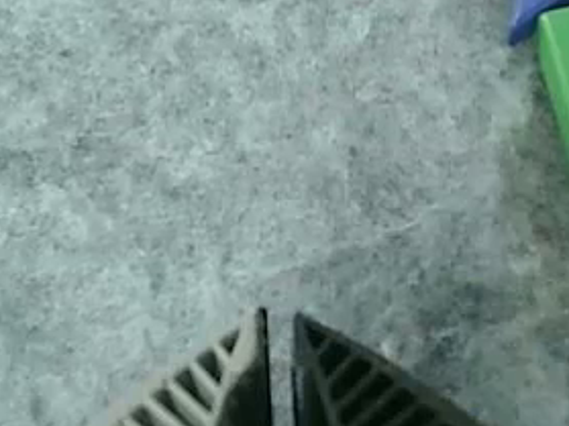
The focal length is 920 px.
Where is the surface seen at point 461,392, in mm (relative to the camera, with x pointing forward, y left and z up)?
(145, -28, -29)

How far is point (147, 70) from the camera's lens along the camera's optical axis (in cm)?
16.5

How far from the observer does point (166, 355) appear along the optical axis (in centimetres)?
15.3

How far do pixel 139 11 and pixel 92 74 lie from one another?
0.046 feet

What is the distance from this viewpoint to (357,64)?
0.160 meters

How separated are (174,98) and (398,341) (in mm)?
57

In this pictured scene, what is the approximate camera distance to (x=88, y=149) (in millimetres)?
163

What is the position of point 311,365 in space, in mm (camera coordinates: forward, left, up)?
(119, -3, -20)

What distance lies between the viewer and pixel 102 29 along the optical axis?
16.8cm

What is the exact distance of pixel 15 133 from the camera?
166mm

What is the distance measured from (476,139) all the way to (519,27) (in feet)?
0.066

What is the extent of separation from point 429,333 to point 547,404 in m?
0.022

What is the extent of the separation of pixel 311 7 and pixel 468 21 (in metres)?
0.028

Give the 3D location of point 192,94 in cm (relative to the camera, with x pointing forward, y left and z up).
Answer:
(16.3, 1.6, 2.1)

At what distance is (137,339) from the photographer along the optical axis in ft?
0.506

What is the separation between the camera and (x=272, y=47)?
16.3cm

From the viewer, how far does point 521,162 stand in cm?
15.2
